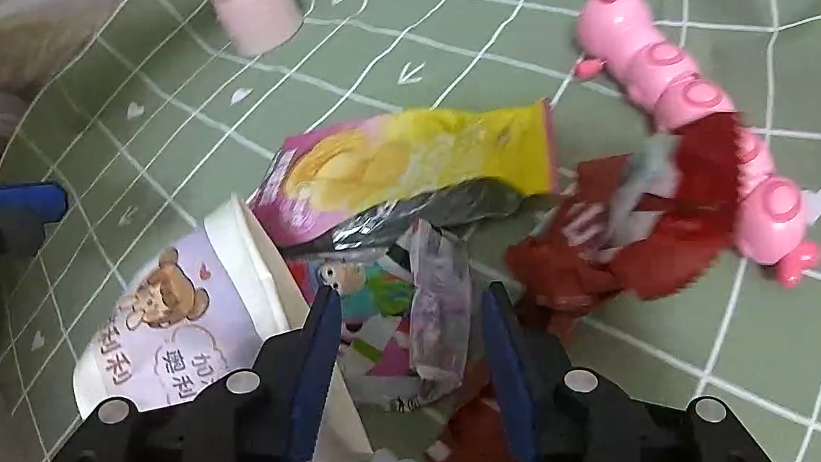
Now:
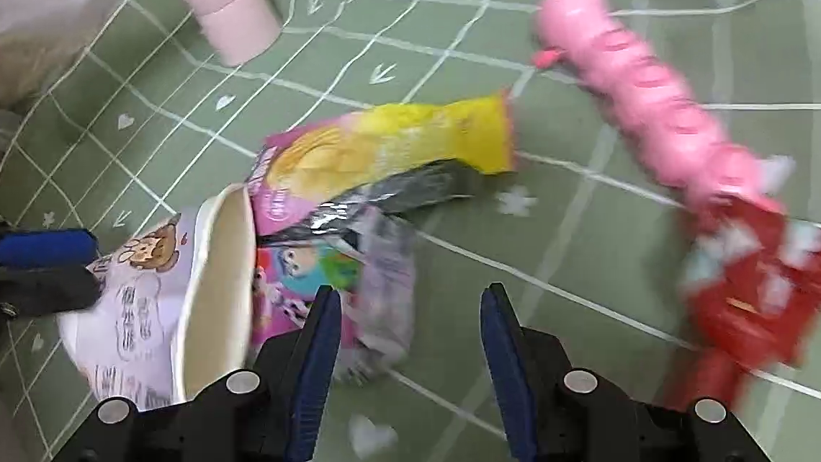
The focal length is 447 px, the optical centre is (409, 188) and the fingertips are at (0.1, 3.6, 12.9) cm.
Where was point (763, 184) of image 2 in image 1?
[802, 217]
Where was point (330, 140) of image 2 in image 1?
[355, 146]
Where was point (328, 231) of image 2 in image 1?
[353, 245]
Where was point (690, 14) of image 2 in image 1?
[736, 30]
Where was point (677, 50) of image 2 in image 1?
[721, 67]
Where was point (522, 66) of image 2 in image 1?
[560, 74]
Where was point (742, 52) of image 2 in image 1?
[789, 75]
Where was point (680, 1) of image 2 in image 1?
[726, 15]
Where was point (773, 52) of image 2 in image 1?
out of view
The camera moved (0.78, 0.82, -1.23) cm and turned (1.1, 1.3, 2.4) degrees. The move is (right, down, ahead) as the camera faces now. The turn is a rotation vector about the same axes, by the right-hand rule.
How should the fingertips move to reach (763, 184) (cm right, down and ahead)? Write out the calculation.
In image 1: (802, 217)
Lens distortion: too large to triangulate
Depth by eye ≈ 12.7 cm
Right of the camera ≈ 13.1 cm
Down from the camera ≈ -0.1 cm
From the fingertips = (right, down, depth) - fingertips = (13.1, -0.1, 12.7) - (0.1, 3.6, 12.9) = (13.0, -3.7, -0.2) cm
Would closing now pinch that exact spot? no
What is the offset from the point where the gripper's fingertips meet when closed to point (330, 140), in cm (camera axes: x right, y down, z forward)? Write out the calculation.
In image 1: (355, 146)
Lens distortion: small
Corrected for the turn = (355, 146) rotated by (-1.1, -1.3, -2.4) degrees = (343, 157)
Shift in y = 157 - 140 = 17 px
Pixels from centre = 157 - 188 = -31 px
Depth = (focal length * move down - pixels from centre * move ahead) / shift = (447 * 0.82 - (-31) * (-1.23)) / 17 = (366.54 - 38.13) / 17 = 328.41 / 17 = 19.3 cm
Right of the camera = (x - centre x) * depth / focal length = (330 - 409) * 19.3 / 447 = -3.4 cm
Down from the camera = (y - centre y) * depth / focal length = (140 - 188) * 19.3 / 447 = -2.1 cm
From the fingertips = (right, down, depth) - fingertips = (-3.4, -2.1, 19.3) - (0.1, 3.6, 12.9) = (-3.5, -5.7, 6.4) cm
Would closing now pinch that exact spot? no
